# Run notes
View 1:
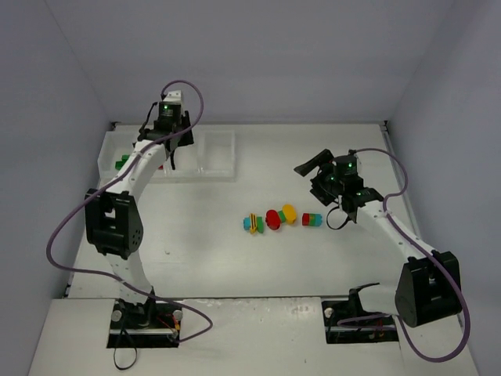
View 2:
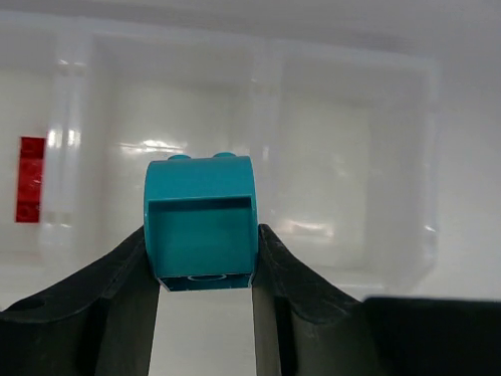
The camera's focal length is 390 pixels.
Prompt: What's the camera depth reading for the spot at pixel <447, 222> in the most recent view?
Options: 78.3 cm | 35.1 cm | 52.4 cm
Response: 35.1 cm

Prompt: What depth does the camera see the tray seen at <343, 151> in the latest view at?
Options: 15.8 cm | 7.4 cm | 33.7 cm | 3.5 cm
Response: 33.7 cm

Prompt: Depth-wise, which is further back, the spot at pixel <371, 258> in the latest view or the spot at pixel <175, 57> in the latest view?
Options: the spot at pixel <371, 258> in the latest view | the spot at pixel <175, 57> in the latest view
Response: the spot at pixel <371, 258> in the latest view

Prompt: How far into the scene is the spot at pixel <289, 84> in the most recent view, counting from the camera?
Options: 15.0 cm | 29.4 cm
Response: 29.4 cm

